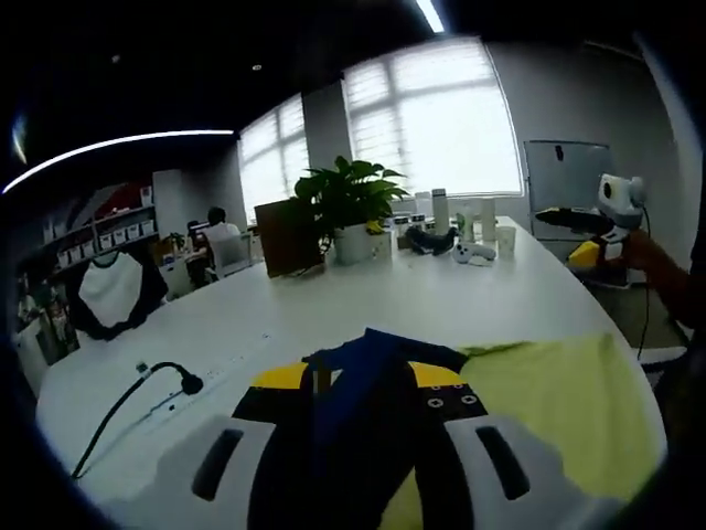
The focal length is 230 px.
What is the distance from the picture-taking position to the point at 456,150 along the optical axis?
192.6 centimetres

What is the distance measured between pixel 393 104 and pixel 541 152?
1570 mm

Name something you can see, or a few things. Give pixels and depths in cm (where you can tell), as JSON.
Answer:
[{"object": "garment", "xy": [381, 353], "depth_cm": 28.9}, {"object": "cable", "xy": [120, 402]}, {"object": "potted plant", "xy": [348, 204], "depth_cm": 74.1}, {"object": "template", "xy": [553, 398]}]

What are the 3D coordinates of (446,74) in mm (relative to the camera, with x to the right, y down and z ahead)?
(863, -1897, 1652)

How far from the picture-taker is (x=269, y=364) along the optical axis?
0.30 meters

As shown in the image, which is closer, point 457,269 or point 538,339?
point 538,339

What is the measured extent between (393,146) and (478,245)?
199.0 cm

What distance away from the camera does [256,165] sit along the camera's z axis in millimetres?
3343

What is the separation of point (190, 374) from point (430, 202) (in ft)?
5.69

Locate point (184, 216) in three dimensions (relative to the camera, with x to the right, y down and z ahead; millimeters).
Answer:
(-3648, -936, 3719)

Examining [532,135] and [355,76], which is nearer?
[532,135]

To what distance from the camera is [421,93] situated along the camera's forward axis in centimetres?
186.1

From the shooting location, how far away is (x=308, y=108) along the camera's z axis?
2515 mm

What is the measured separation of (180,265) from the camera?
2068 millimetres

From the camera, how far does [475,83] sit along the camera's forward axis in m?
1.55

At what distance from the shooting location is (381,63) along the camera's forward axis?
1917 mm

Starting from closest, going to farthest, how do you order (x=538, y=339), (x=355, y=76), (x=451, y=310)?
(x=538, y=339), (x=451, y=310), (x=355, y=76)

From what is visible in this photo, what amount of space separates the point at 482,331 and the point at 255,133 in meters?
4.16
